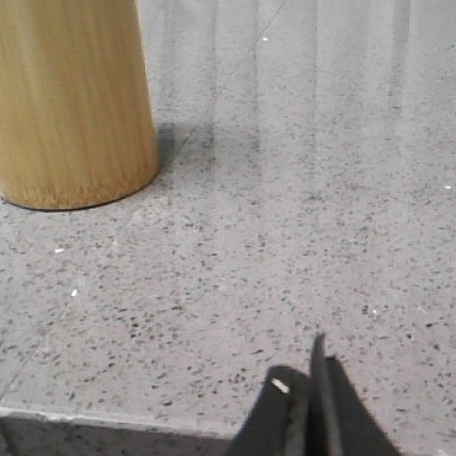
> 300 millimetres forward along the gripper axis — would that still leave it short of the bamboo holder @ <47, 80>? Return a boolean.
False
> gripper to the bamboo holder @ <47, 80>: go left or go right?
Left
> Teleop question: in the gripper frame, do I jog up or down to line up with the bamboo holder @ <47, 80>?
Up
